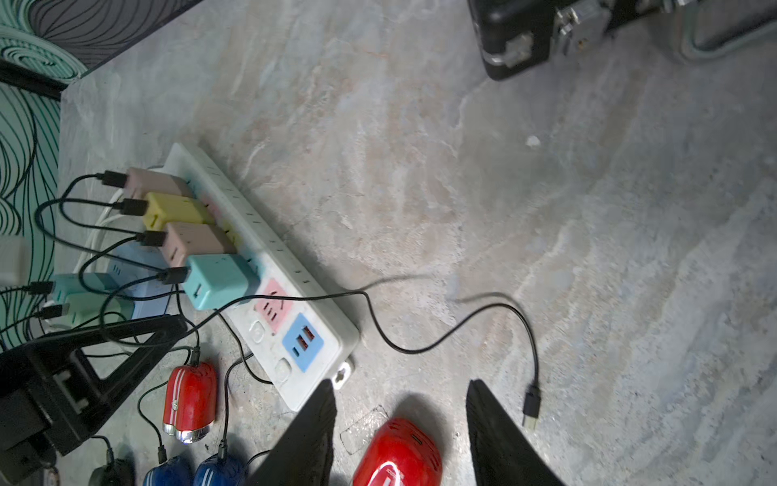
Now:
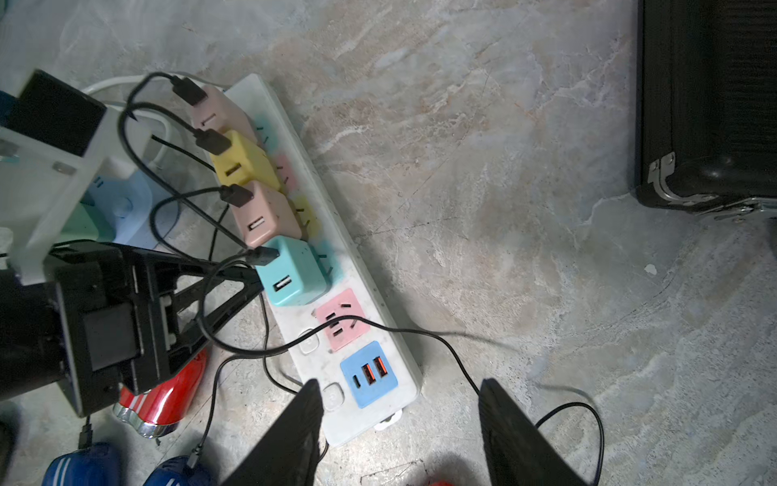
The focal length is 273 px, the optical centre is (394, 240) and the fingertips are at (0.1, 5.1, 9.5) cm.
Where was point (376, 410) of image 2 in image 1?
[314, 370]
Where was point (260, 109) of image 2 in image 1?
[186, 167]
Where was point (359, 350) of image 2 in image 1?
[291, 325]
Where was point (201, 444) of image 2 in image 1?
[224, 438]
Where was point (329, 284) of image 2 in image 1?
[256, 280]
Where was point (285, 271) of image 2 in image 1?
[197, 281]
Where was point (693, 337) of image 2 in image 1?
[598, 191]
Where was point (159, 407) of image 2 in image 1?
[189, 418]
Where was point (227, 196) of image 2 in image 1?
[144, 241]
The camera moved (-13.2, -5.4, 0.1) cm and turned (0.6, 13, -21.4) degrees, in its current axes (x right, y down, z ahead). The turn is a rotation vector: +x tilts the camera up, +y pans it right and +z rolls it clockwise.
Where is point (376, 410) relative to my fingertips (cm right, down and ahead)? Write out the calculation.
Match in image 1: (314, 370)
Lens distortion: small
With the camera's turn undone = (314, 370) rotated by (-0.6, -13, 21.4) degrees = (191, 334)
Shift in x = 191 - 376 = -185 px
Pixels from centre = 191 - 394 = -203 px
Depth = (focal length × move right - pixels from centre × move ahead) / shift = (273 × (-13.2) - (-203) × 0.1) / (-185) = (-3603.6 - (-20.3)) / (-185) = -3583.3 / (-185) = 19.4 cm
Right of the camera ≈ -1.3 cm
Down from the camera ≈ 11.3 cm
From the fingertips = (right, down, depth) - fingertips = (-1.3, 11.3, 19.4) - (0.1, 5.1, 9.5) = (-1.4, 6.2, 9.9) cm
Between the fingers? no
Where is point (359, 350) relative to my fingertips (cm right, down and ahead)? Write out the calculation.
Match in image 1: (291, 325)
Lens distortion: small
With the camera's turn undone = (291, 325) rotated by (-0.6, -13, 21.4) degrees = (183, 278)
Shift in x = 183 - 359 = -176 px
Pixels from centre = 183 - 394 = -211 px
Depth = (focal length × move right - pixels from centre × move ahead) / shift = (273 × (-13.2) - (-211) × 0.1) / (-176) = (-3603.6 - (-21.1)) / (-176) = -3582.5 / (-176) = 20.4 cm
Right of the camera ≈ -2.6 cm
Down from the camera ≈ 7.7 cm
From the fingertips = (right, down, depth) - fingertips = (-2.6, 7.7, 20.4) - (0.1, 5.1, 9.5) = (-2.7, 2.6, 10.9) cm
Between the fingers? no
